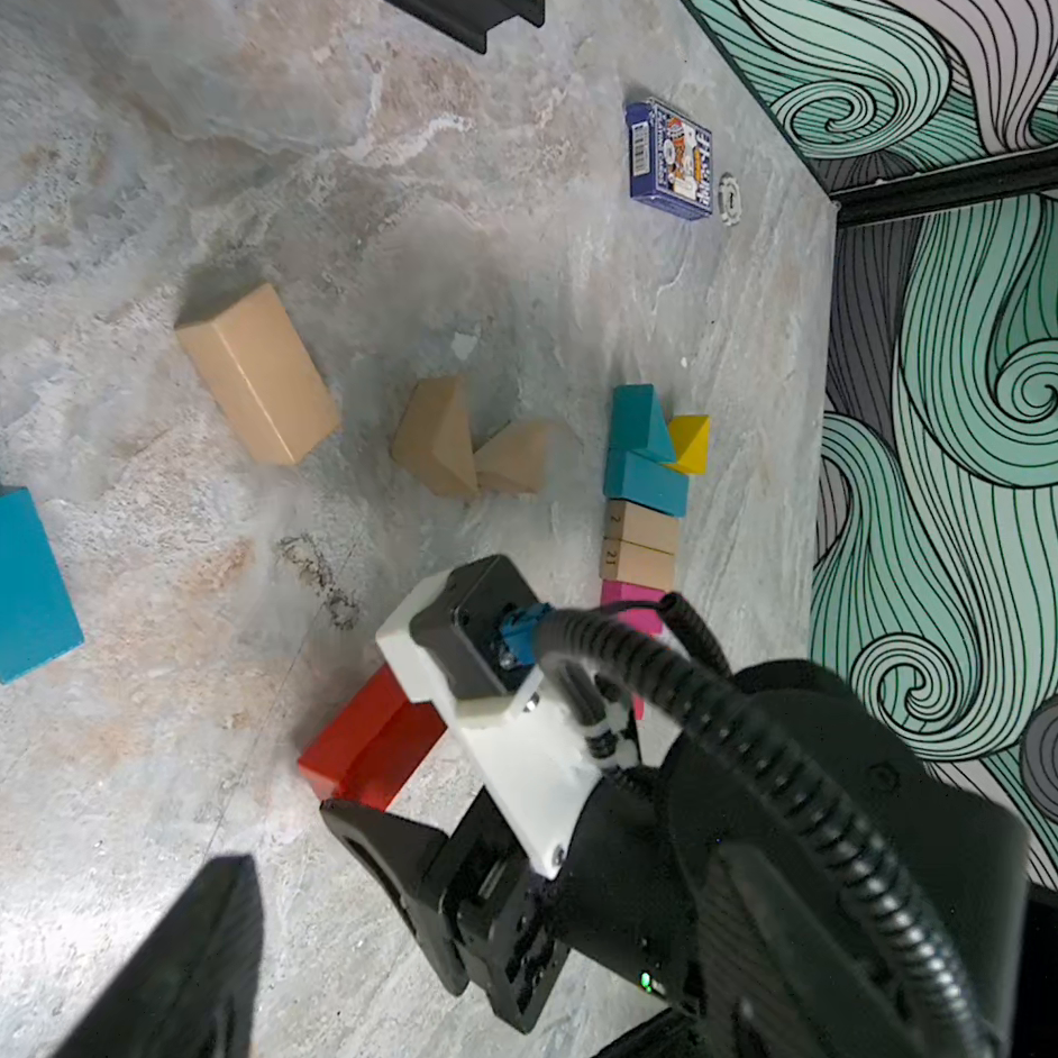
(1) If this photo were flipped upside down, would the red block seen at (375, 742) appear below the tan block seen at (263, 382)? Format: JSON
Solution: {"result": "no"}
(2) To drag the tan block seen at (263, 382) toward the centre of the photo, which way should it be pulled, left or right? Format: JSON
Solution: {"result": "right"}
